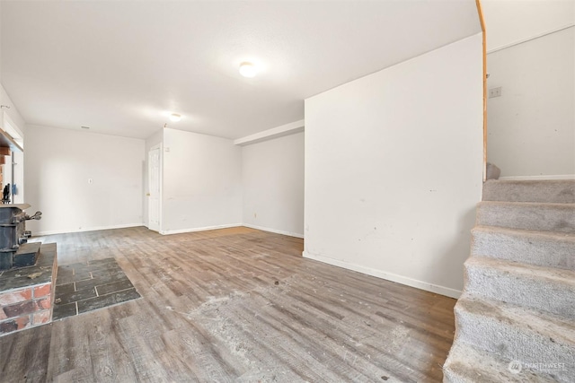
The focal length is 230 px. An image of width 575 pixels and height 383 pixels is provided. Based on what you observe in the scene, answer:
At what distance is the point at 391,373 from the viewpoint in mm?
1347

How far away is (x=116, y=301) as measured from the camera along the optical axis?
2.20m

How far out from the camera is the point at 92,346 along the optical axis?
5.15 feet

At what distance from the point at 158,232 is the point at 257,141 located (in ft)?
11.3

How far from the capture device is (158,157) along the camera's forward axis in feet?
18.3

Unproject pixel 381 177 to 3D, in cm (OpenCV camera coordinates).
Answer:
(117, -18, 282)

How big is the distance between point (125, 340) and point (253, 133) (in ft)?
16.6

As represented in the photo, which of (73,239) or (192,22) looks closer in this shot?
(192,22)

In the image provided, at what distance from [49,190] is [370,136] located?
7153mm

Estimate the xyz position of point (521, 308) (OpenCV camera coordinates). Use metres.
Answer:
(1.34, 0.67, 1.29)

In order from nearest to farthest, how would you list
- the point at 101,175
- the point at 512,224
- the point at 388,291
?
the point at 512,224 < the point at 388,291 < the point at 101,175

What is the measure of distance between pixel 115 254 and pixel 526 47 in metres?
6.46

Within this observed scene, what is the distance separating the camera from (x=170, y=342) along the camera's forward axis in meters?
1.62

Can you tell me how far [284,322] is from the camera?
1.87 meters

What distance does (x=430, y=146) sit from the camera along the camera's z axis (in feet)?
7.98

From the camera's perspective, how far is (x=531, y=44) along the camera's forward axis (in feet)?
8.73

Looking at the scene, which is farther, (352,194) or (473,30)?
(352,194)

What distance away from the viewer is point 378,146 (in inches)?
112

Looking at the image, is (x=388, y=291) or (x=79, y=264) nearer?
(x=388, y=291)

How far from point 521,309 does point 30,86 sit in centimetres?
576

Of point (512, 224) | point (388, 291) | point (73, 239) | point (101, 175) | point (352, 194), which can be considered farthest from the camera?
point (101, 175)

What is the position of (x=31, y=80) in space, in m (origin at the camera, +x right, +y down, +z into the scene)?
(-3.43, -1.50, 3.03)

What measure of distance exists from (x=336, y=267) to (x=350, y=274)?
0.30 metres
